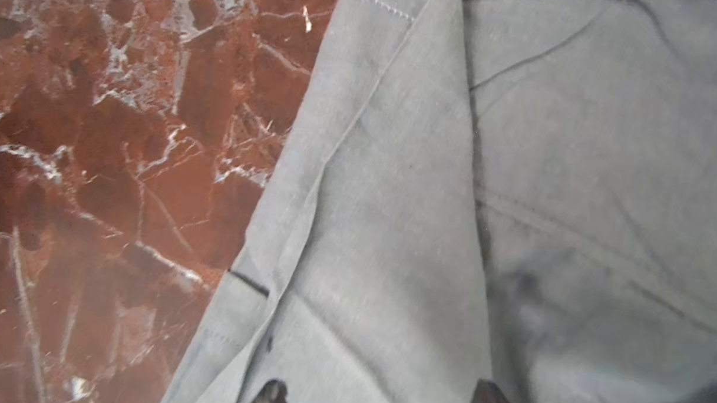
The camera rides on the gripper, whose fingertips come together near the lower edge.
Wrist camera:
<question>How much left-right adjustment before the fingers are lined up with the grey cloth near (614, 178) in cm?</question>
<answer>Maybe 8.8 cm right.</answer>
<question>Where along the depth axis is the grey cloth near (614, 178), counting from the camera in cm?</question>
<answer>Close to 14.2 cm.</answer>
